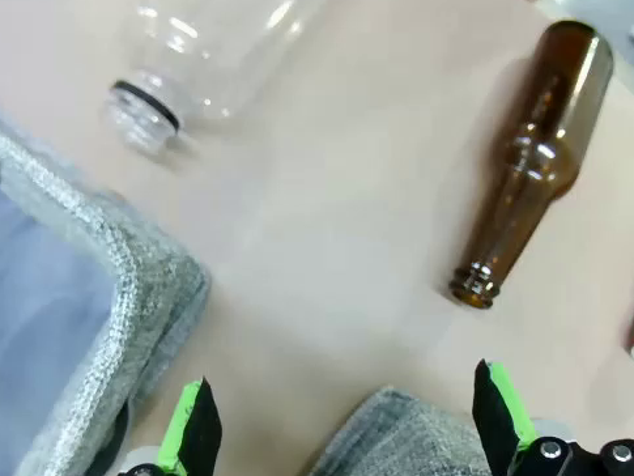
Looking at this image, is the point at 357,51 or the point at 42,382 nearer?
the point at 42,382

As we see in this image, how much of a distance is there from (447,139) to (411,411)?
0.513 ft

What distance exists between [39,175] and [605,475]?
0.182 metres

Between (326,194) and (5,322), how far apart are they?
0.197 metres

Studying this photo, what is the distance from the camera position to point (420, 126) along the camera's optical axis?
0.273 meters

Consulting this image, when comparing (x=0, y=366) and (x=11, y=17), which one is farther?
(x=11, y=17)

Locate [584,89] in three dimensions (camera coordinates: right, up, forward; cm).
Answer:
(15.0, 8.6, 23.1)

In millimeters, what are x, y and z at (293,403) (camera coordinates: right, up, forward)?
(-13, -87, 241)

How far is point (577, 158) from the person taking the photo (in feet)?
0.762

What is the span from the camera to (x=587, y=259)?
27.0 cm

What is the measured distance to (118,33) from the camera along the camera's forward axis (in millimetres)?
266

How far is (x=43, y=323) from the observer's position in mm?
229

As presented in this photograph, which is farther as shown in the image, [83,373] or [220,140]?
[220,140]

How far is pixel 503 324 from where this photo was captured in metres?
0.258

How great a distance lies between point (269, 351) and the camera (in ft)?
0.801

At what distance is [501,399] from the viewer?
0.385 feet

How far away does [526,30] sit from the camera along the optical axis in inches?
11.61

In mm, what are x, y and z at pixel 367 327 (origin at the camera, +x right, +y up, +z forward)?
(27, -48, 251)

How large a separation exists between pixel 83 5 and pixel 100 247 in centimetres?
22.5

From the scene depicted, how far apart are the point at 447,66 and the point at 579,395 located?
224 mm

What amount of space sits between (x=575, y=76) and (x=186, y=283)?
240mm
